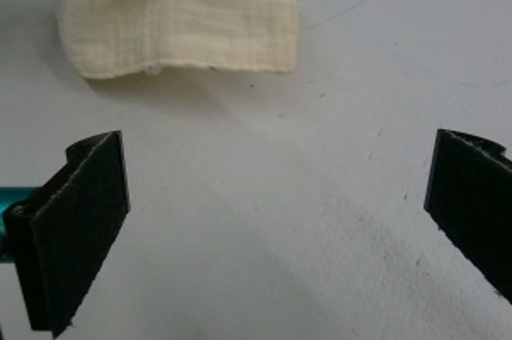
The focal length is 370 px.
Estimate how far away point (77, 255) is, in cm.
7.4
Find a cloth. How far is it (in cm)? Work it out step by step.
Pixel: (193, 4)
Edge pixels: (56, 5), (296, 5)
Size in pixels = 296 − 56 = 240 px
Real size ≈ 13.9 cm
Distance from the camera = focal length × real size ÷ size in pixels = 370 × 13.9 ÷ 240 = 21.4 cm
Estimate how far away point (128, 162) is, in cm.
19.2
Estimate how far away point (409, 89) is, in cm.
23.4
